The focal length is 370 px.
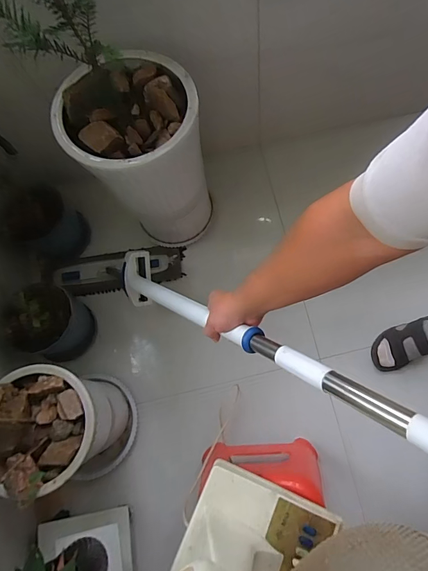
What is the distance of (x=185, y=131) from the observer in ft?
2.50

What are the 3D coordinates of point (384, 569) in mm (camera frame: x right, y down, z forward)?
(172, 281, 369)

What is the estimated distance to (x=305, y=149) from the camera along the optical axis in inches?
55.40

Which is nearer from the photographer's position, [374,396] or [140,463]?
[374,396]

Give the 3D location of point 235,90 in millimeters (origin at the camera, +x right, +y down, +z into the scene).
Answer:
(73, -637, 1150)

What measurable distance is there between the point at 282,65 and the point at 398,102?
472 millimetres

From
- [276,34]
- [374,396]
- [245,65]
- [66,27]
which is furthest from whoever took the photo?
[245,65]

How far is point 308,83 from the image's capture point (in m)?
1.15

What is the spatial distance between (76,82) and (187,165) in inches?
10.99

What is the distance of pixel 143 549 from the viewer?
1.00m

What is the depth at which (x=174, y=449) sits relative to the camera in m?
1.11

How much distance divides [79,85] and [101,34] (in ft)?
0.78

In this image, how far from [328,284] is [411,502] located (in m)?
0.87

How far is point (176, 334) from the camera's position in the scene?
117.4 centimetres

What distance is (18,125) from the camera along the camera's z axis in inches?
38.90

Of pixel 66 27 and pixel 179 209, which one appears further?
pixel 179 209

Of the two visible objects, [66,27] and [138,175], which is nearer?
[66,27]

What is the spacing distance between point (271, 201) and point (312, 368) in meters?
1.15

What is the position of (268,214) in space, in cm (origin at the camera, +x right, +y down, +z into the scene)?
(23.2, -30.0, 148.1)

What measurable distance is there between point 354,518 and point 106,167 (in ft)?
3.29

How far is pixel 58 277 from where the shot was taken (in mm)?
1246

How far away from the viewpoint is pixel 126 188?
84.1cm

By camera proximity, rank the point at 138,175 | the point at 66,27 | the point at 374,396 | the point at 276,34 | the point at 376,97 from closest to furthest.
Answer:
1. the point at 374,396
2. the point at 66,27
3. the point at 138,175
4. the point at 276,34
5. the point at 376,97
